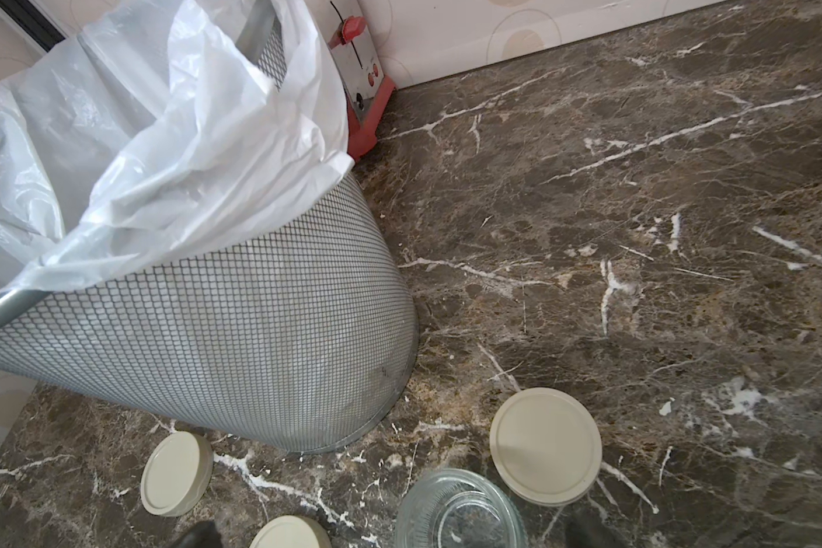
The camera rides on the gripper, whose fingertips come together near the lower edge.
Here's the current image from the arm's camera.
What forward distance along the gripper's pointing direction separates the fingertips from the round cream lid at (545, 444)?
Approx. 160 mm.
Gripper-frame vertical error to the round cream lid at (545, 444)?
124 mm down.
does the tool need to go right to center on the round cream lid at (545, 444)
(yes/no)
yes
